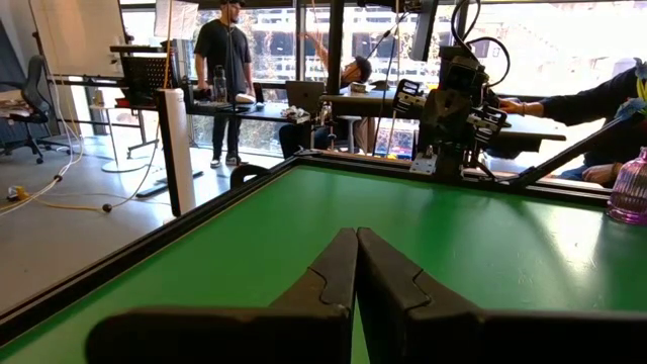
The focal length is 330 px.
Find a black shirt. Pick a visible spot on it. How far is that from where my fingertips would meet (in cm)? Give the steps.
Where the fingertips would meet: pixel (356, 242), depth ≈ 11.0 cm
Black shirt: pixel (212, 46), depth ≈ 261.5 cm
Forward = object depth - fingertip depth = 261.5 - 11.0 = 250.5 cm
Right of the fingertips ≈ -92.2 cm
Down from the fingertips ≈ -113.5 cm
Straight-line distance = √(forward² + right² + down²) = √(250.5² + (-92.2)² + (-113.5)²) = 290.1 cm
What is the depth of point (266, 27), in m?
3.283
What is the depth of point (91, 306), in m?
0.344
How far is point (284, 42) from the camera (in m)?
3.282
